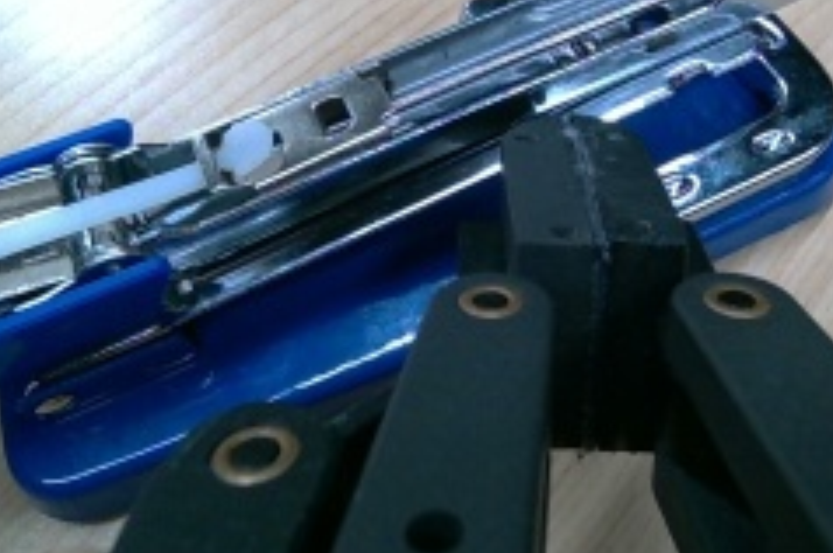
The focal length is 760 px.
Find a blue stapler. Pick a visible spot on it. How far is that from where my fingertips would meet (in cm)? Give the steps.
Where the fingertips would meet: pixel (559, 215), depth ≈ 11.2 cm
Blue stapler: pixel (141, 285), depth ≈ 8.8 cm
Forward = object depth − fingertip depth = 8.8 − 11.2 = -2.4 cm
Right of the fingertips ≈ -5.1 cm
Down from the fingertips ≈ 0.7 cm
Straight-line distance = √(forward² + right² + down²) = √((-2.4)² + (-5.1)² + 0.7²) = 5.7 cm
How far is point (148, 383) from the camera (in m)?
0.099
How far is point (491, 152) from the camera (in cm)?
10.5
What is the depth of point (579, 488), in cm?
9.9
